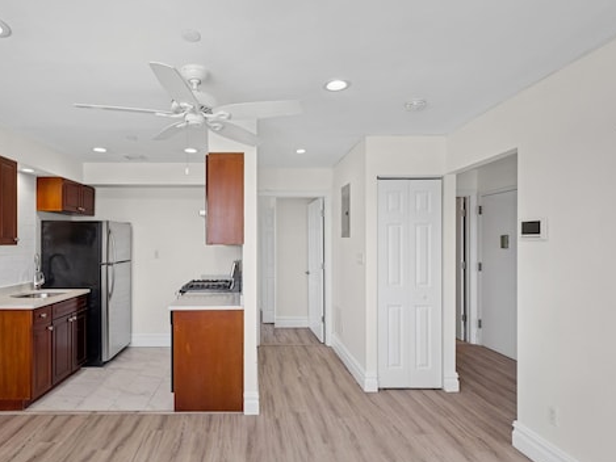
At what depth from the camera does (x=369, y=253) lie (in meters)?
3.90

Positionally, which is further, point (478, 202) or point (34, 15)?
point (478, 202)

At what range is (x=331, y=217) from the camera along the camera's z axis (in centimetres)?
551

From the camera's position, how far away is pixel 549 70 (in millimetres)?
2549

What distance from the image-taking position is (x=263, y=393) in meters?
3.64

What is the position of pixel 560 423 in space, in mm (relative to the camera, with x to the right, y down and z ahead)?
(1555, 1209, 2523)

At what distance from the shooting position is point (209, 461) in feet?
8.00

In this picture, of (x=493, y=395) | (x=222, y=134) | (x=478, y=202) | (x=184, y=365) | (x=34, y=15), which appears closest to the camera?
(x=34, y=15)

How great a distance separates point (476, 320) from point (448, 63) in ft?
14.2

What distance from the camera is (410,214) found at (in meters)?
3.99

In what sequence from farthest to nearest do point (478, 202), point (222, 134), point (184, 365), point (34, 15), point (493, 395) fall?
point (478, 202)
point (493, 395)
point (184, 365)
point (222, 134)
point (34, 15)

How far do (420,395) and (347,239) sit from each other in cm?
187

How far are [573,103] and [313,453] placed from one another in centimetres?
277

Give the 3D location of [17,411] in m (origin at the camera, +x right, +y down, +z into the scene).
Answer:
(-2.56, 1.59, 3.01)

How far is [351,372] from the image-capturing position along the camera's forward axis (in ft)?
14.2

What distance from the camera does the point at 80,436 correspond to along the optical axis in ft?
8.74

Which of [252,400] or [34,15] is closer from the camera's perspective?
[34,15]

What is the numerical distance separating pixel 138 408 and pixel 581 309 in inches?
133

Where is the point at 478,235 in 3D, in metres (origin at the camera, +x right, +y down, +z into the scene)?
(2.37, 0.08, 5.68)

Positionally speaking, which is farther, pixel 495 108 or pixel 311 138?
pixel 311 138

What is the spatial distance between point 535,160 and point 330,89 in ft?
4.81

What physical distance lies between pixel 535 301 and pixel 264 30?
8.00ft

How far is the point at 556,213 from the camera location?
8.51 feet
